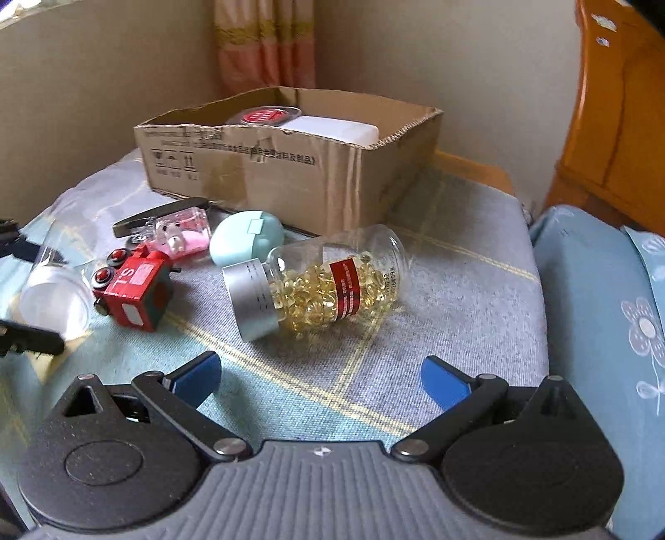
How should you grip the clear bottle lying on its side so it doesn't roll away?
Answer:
Gently, around its middle.
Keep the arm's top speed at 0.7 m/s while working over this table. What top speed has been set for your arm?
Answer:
My arm's top speed is set to 0.7 m/s.
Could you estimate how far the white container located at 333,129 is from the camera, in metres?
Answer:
0.251 m
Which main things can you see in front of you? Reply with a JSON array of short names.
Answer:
["cardboard box", "clear bottle of yellow capsules", "red toy with round eyes", "light teal rounded object", "clear cup", "tablecloth", "curtain", "blue bedding", "wooden headboard"]
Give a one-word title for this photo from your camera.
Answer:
Tabletop
